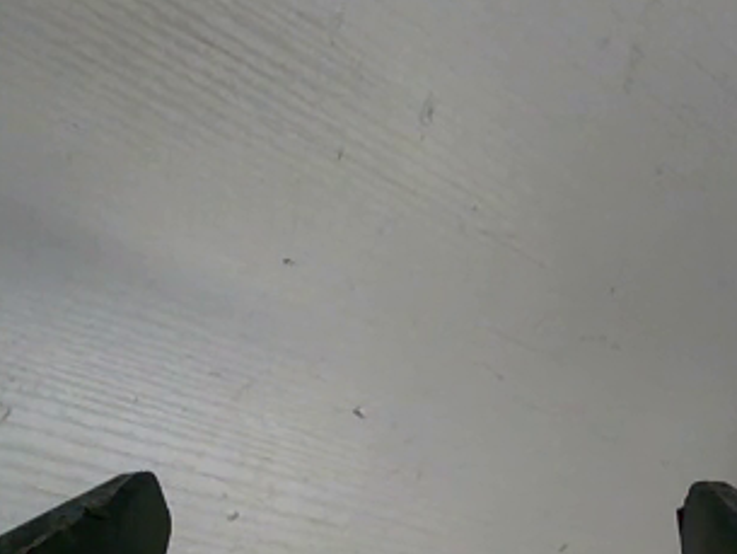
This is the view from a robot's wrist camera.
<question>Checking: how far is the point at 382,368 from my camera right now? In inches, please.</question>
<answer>10.2in</answer>
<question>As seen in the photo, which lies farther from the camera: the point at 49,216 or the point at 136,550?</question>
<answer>The point at 49,216</answer>
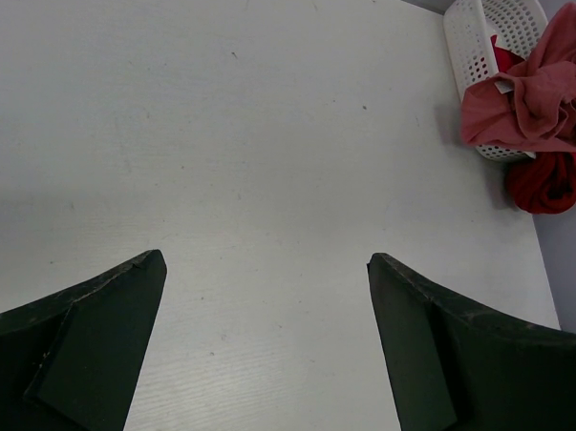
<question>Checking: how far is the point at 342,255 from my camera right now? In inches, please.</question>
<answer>18.7in</answer>
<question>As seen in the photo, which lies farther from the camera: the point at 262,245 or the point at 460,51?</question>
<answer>The point at 460,51</answer>
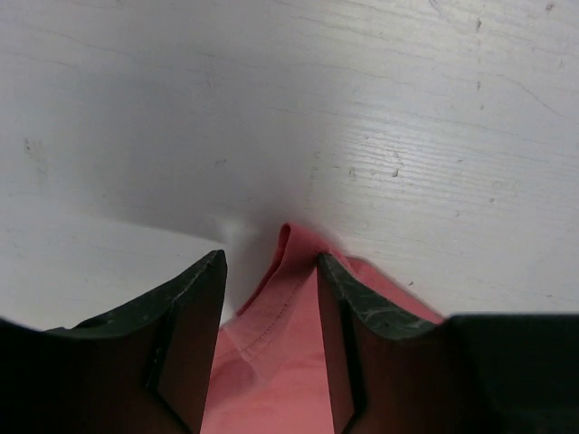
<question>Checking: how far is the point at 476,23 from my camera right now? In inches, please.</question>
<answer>4.3in</answer>
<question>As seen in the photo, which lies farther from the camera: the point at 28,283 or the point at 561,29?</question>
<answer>The point at 28,283</answer>
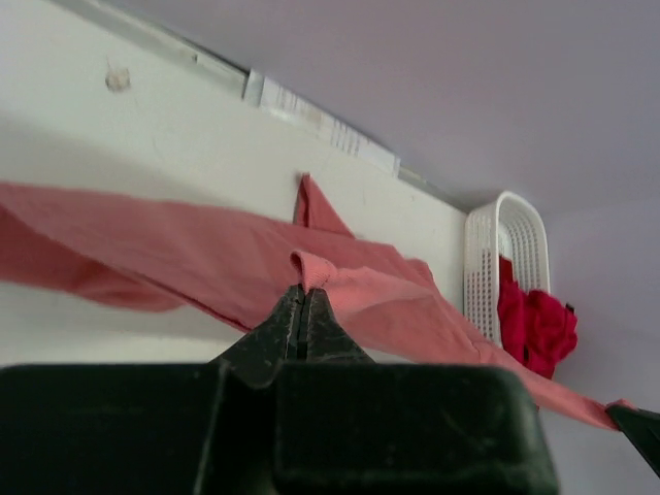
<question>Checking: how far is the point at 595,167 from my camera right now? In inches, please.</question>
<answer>28.2in</answer>
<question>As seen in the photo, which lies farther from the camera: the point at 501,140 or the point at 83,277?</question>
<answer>The point at 501,140</answer>
